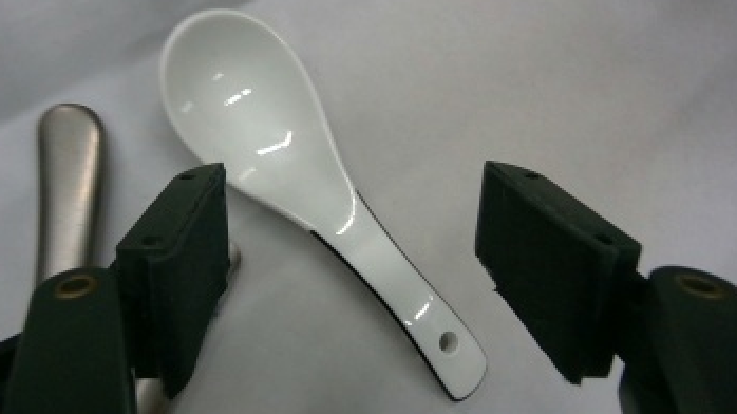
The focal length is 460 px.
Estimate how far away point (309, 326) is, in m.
0.135
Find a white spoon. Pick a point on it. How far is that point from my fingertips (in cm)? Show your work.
Where the fingertips would meet: at (355, 193), depth: about 11.4 cm
White spoon: at (246, 117), depth: about 14.1 cm
Ahead = object depth - fingertip depth = 14.1 - 11.4 = 2.7 cm
Right of the fingertips: about -3.1 cm
Down from the fingertips: about -2.2 cm
Straight-line distance = sqrt(ahead^2 + right^2 + down^2) = sqrt(2.7^2 + (-3.1)^2 + (-2.2)^2) = 4.7 cm
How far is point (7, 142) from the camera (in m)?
0.129
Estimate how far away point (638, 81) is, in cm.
18.6
